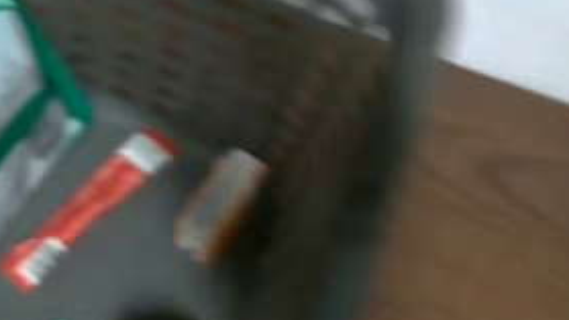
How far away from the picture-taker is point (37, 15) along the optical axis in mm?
455

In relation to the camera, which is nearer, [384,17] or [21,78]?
[384,17]

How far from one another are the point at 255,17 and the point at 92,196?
0.20 metres

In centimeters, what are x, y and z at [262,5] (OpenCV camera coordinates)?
(-1.4, -9.1, 38.6)

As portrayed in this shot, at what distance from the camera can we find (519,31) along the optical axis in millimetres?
594

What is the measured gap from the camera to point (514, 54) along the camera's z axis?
0.62 m

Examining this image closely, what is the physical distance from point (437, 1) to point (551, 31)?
12.72 inches

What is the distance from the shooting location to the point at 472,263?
0.56 meters

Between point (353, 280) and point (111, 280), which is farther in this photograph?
point (111, 280)

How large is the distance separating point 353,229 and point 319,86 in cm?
15.8

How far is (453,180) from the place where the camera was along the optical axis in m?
0.59

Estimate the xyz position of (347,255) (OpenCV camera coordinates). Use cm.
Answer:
(2.4, 3.8, 26.4)

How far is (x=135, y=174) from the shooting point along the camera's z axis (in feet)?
1.66

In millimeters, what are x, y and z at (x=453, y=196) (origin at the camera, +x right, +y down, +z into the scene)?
(146, 32, 588)

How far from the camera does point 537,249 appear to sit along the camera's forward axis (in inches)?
22.75

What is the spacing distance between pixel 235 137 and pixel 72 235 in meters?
0.14

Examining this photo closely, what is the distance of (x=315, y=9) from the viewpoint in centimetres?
37.1

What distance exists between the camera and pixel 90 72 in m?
0.50

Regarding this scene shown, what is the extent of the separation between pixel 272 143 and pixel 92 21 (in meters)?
0.15

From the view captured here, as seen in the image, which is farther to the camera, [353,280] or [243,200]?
[243,200]

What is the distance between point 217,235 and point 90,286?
0.10m

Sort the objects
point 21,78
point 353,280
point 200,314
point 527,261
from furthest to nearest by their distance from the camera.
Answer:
point 527,261 → point 200,314 → point 21,78 → point 353,280

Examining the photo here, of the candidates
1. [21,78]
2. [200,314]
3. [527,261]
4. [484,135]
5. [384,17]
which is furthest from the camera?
[484,135]
